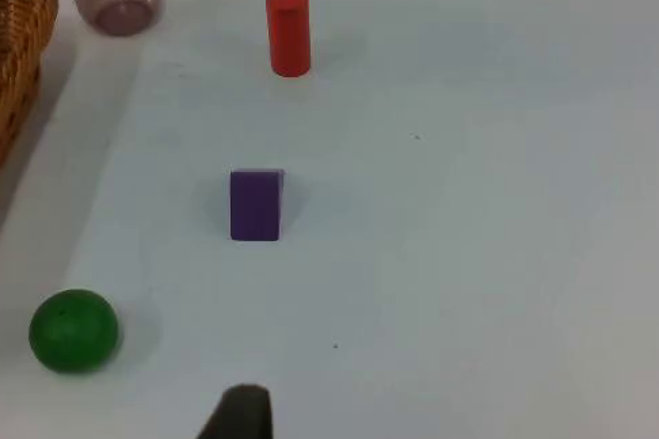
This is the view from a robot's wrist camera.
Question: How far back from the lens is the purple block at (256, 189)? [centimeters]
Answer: 48.4 cm

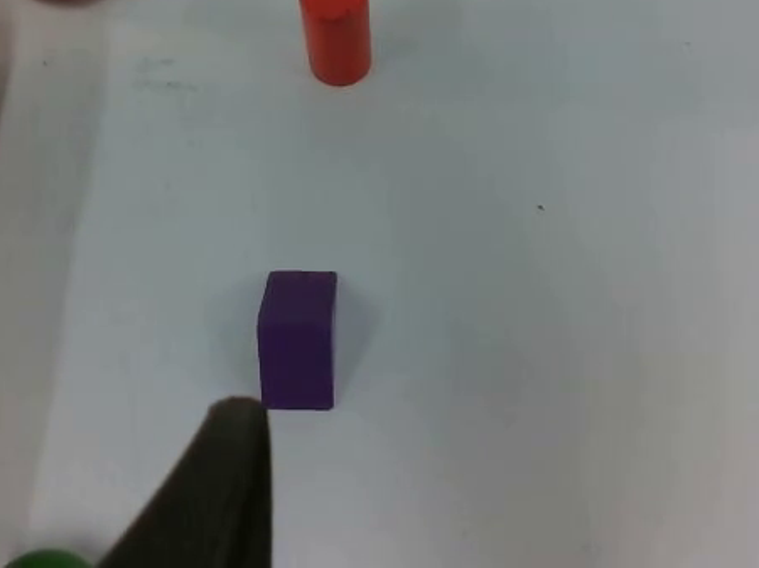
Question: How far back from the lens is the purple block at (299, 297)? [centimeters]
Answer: 41.3 cm

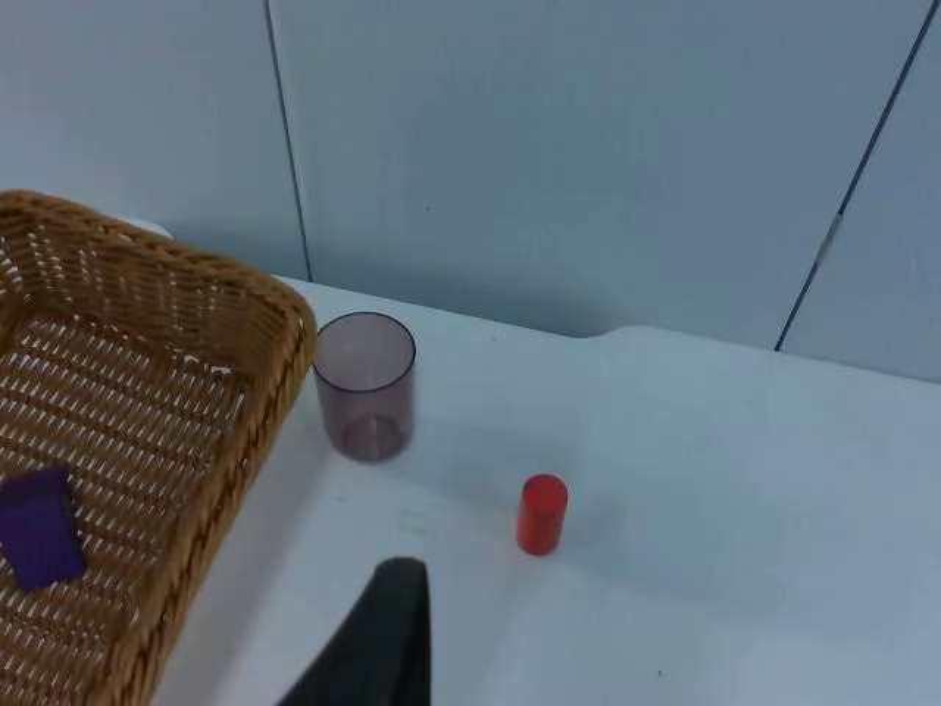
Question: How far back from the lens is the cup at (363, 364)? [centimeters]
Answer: 63.5 cm

